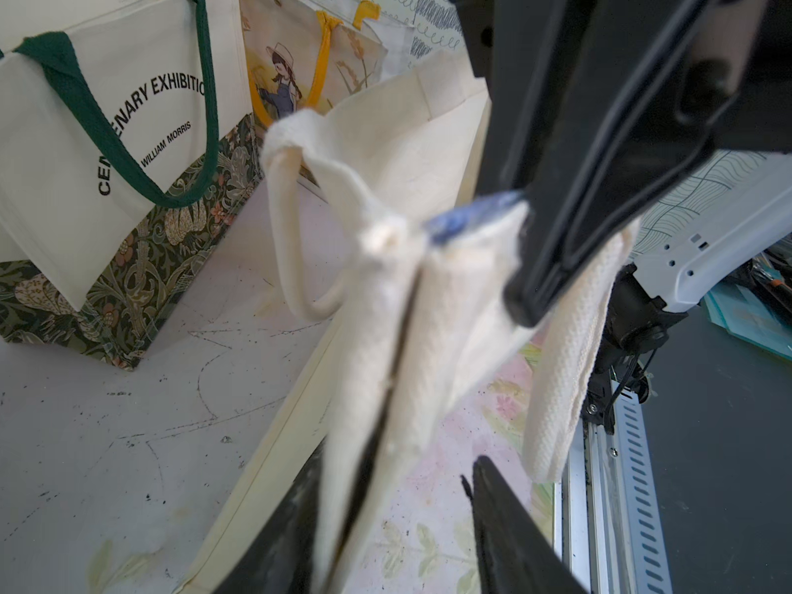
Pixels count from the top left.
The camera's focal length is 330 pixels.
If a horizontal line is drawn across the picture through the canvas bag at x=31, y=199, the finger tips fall below it.
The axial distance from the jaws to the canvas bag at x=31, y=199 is 6 inches.
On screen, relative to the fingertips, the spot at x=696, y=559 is lower.
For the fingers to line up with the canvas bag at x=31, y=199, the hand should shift 9 inches to the left.
